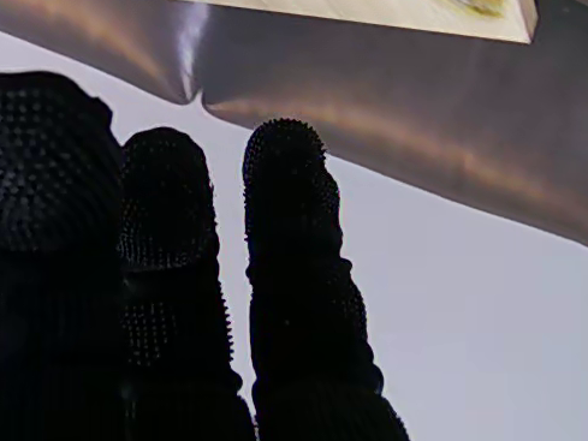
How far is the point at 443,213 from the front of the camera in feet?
1.682

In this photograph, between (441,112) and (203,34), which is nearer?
(203,34)

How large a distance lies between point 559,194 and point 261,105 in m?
0.251

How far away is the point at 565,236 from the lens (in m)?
0.557

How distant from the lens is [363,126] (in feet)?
1.575

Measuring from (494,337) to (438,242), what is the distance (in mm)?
81

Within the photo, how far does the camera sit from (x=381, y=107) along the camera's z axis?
488mm

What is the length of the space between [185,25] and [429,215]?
0.227m

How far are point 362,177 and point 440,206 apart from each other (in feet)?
0.217

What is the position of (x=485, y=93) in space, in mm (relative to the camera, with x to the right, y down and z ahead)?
(136, -97, 526)

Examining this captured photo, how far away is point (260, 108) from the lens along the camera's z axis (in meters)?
0.433

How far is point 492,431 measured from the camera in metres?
0.529

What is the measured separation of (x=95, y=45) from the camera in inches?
14.41

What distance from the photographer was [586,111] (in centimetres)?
56.1

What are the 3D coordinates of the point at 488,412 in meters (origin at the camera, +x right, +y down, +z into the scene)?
(0.130, 0.133, 0.529)

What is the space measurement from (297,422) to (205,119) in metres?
0.330

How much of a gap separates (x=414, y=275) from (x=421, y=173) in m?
0.072

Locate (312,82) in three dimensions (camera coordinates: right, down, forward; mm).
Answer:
(11, -95, 458)

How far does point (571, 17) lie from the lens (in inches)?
21.67
